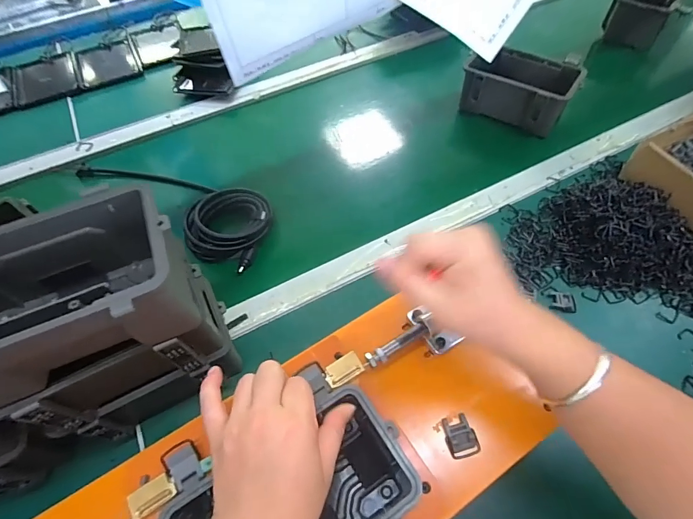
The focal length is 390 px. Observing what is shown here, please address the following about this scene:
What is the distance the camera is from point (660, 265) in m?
0.47

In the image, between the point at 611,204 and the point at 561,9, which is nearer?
the point at 611,204

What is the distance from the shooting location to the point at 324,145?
86.1 centimetres

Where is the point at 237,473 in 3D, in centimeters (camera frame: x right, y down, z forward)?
(-6.8, 13.4, 24.3)

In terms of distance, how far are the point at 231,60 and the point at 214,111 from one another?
0.50 m

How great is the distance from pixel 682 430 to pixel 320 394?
0.833 ft

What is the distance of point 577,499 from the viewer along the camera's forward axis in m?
0.36

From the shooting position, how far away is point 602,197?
49.3cm

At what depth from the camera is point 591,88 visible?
0.82 m

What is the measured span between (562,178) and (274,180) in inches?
22.08

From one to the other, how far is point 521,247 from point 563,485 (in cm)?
27.8

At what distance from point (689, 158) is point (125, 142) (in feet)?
2.94

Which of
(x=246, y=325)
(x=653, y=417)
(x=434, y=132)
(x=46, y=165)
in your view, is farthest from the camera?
(x=434, y=132)

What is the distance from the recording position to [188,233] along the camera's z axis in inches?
21.15

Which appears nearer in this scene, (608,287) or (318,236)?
(608,287)

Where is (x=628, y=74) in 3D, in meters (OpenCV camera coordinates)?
(0.600, -0.395, 0.827)

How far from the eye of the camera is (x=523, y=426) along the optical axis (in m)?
0.33

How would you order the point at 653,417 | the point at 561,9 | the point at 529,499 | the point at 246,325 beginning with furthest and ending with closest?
the point at 561,9 > the point at 246,325 > the point at 529,499 > the point at 653,417

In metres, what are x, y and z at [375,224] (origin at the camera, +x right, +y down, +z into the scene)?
(0.067, -0.081, 0.910)

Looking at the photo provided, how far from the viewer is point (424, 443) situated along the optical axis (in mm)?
330

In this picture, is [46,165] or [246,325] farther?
[46,165]

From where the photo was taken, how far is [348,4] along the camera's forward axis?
0.29 metres

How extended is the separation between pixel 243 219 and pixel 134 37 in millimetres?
690
